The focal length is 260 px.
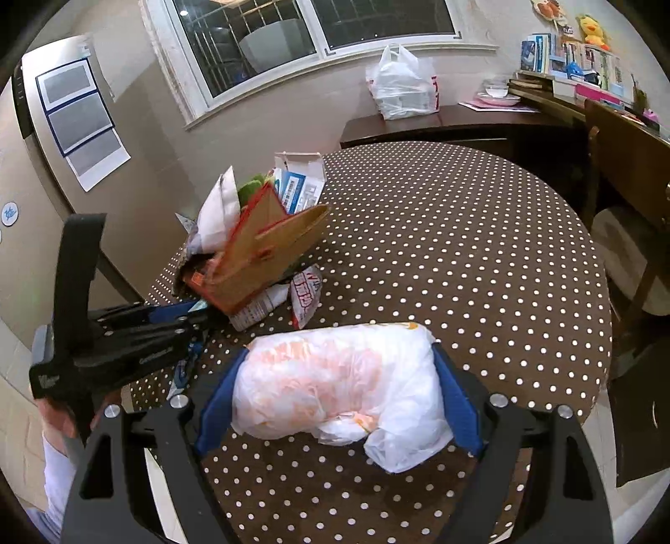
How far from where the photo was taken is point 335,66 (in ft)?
2.804

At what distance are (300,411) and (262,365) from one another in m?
0.024

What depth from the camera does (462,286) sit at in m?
0.174

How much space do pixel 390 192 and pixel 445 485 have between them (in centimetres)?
29.6

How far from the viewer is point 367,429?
91 mm

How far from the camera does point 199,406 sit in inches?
2.72

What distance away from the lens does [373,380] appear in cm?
9.4

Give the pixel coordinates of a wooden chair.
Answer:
(628, 179)

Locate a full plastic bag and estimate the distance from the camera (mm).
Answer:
(402, 87), 737 mm

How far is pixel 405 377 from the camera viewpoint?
0.303ft

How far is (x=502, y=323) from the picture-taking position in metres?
0.143

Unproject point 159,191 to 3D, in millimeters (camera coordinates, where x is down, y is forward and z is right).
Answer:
(-410, 933, -818)

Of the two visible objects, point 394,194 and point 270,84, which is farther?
point 270,84

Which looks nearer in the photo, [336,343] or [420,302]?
[336,343]

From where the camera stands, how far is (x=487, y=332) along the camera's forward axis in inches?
5.64

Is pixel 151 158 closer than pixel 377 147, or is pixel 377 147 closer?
pixel 377 147

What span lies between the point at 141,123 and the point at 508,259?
179.6 cm

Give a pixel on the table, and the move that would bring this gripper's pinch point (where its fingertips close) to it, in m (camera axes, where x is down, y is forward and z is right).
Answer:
(481, 251), offset (-0.060, 0.061, 0.120)

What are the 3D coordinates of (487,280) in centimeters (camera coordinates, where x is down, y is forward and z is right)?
(0.0, 17.0, 11.4)

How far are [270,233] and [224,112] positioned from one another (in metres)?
1.298
